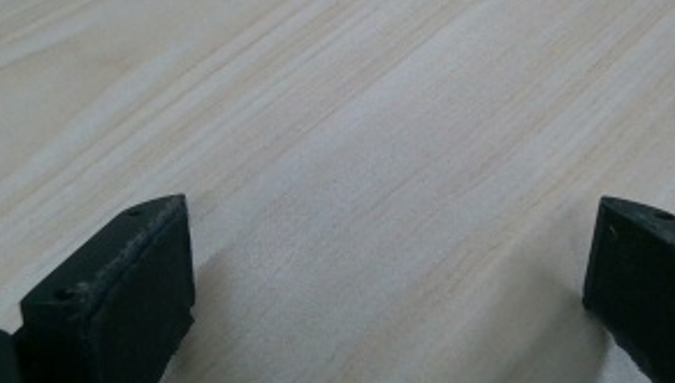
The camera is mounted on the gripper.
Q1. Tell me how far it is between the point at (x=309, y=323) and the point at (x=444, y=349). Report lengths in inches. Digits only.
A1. 1.1

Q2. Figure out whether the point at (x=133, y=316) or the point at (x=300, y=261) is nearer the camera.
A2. point at (x=133, y=316)

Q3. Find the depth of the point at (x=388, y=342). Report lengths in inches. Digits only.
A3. 3.9

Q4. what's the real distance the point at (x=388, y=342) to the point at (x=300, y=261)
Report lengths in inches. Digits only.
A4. 1.0

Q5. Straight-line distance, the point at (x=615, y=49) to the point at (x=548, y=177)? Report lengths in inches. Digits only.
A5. 1.9

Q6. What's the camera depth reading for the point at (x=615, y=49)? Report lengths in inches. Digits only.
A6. 5.3

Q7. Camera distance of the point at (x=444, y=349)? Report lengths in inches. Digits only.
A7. 3.9

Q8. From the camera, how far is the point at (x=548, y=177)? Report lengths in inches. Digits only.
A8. 4.6

